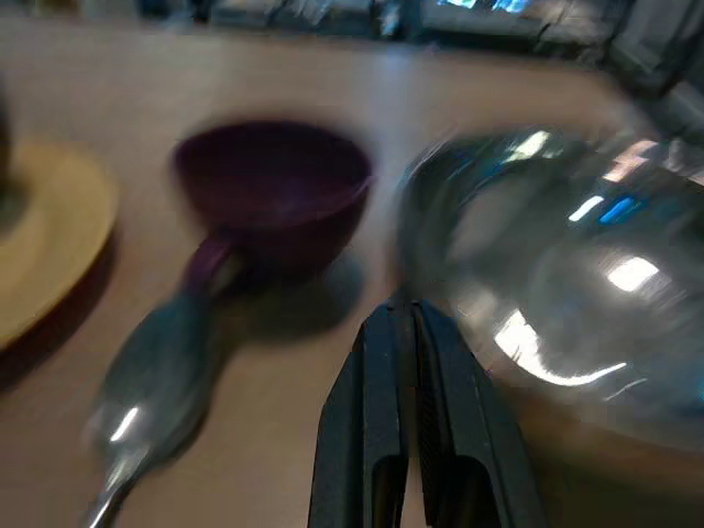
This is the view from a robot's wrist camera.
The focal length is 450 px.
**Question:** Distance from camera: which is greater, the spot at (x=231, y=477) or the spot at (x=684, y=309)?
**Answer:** the spot at (x=684, y=309)

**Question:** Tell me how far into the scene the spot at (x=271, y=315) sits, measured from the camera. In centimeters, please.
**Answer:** 22.6 centimetres

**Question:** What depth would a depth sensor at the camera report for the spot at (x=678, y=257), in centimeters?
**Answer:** 21.6 centimetres

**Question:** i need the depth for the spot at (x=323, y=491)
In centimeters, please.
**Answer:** 6.3 centimetres

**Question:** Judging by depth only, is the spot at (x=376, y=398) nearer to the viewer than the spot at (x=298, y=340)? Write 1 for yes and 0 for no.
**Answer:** 1

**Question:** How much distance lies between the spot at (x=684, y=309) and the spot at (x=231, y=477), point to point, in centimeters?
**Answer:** 20.9 centimetres

